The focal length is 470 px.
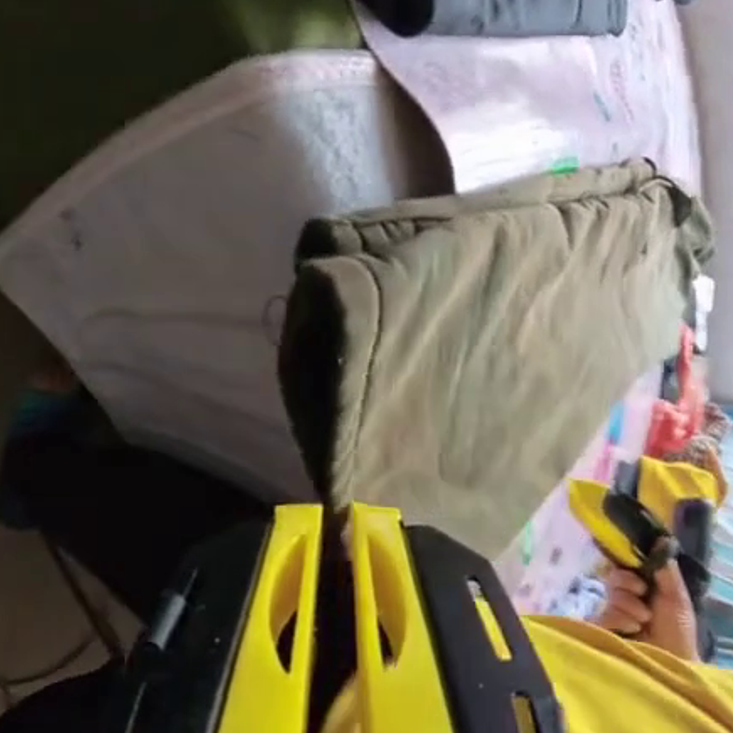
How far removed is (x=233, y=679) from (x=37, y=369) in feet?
2.595

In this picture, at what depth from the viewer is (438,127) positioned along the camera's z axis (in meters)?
0.225

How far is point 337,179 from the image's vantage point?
0.206 metres

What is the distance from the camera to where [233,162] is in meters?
0.217

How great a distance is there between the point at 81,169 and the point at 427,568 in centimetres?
33.8

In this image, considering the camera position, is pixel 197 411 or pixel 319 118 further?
pixel 197 411

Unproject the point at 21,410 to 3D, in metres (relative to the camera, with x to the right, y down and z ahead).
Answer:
(-0.549, 0.033, 0.639)

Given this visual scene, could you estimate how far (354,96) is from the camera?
0.664 ft

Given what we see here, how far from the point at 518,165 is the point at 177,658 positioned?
31.4 cm

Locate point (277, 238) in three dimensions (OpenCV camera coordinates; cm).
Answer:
(-4.2, -6.4, 23.1)

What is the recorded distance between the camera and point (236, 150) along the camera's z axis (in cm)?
21.2

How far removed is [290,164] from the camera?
0.203m

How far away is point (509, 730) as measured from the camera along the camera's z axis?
2.25 inches

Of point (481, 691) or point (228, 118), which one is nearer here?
point (481, 691)

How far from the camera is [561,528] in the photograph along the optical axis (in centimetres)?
71.4

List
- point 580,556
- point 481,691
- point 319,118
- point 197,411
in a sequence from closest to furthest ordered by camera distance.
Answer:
1. point 481,691
2. point 319,118
3. point 197,411
4. point 580,556

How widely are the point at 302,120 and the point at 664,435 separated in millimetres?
1331

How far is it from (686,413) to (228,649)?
4.904 ft

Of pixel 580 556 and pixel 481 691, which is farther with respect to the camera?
pixel 580 556

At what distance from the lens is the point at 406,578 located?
91mm

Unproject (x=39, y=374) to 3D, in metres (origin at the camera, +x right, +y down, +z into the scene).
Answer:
(-0.521, -0.020, 0.663)

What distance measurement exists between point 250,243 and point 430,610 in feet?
0.690

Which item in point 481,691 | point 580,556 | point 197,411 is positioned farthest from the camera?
point 580,556
